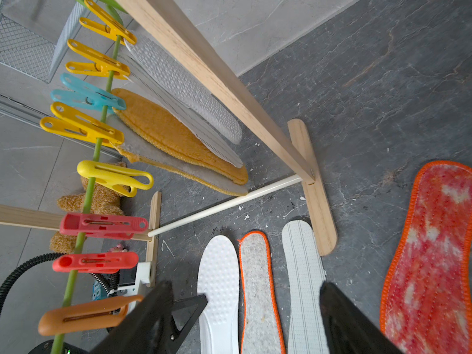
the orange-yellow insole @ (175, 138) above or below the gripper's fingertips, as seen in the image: Above.
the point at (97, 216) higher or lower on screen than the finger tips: Higher.
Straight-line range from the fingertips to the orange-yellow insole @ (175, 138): 20.1 centimeters.
